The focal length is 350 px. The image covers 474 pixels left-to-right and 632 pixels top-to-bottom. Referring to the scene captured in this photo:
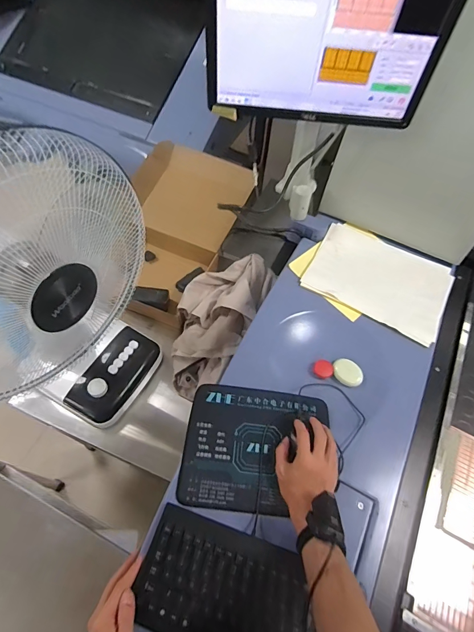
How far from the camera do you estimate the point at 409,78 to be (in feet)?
1.86

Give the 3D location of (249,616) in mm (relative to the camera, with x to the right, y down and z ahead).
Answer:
(18, 414, 476)

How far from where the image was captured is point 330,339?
74.6 centimetres

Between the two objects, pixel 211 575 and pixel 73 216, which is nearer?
pixel 211 575

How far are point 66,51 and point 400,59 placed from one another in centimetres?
160.9

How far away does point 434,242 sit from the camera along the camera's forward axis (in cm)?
83.5

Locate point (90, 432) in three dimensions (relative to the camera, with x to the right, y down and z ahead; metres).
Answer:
(-0.370, 0.295, 0.878)

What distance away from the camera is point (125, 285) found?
82.8 cm

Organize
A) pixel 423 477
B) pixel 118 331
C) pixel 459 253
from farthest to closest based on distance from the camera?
pixel 118 331 → pixel 459 253 → pixel 423 477

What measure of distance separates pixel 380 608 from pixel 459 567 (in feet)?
0.46

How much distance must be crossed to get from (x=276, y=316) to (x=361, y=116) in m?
0.41

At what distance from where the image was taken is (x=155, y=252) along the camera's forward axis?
45.74 inches

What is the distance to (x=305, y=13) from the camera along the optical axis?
515 mm

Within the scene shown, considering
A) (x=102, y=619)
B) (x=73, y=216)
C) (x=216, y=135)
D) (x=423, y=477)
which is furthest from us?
(x=216, y=135)

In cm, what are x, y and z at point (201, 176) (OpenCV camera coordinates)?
(-12.6, -49.4, 122.4)

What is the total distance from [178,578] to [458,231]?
0.87 m

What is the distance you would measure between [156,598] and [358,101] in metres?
0.85

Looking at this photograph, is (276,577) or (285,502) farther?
(285,502)

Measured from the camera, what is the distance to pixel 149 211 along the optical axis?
1.18m

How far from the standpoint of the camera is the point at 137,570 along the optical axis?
1.648 feet

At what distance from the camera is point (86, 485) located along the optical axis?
1.39 metres

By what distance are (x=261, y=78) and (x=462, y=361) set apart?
26.21 inches

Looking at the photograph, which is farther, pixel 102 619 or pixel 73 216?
pixel 73 216
